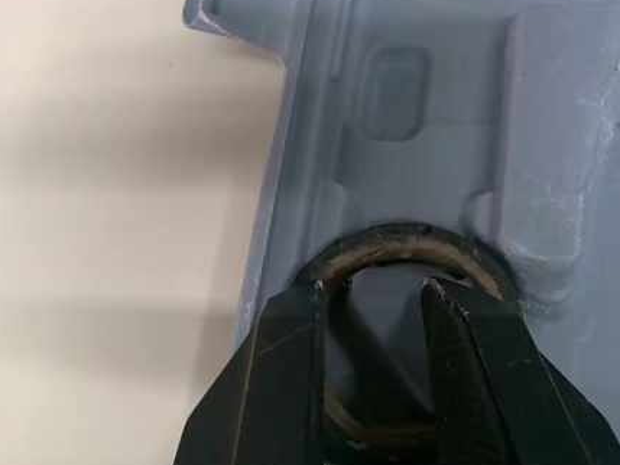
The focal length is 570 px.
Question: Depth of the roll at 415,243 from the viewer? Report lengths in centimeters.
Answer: roughly 10.2 centimeters

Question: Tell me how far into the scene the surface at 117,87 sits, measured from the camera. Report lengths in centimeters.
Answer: roughly 14.1 centimeters

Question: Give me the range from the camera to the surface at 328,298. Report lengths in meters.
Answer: roughly 0.105 meters

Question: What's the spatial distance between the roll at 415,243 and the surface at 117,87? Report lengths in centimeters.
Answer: roughly 8.5 centimeters

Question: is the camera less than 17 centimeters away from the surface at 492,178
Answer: yes

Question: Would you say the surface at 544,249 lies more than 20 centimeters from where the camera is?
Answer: no

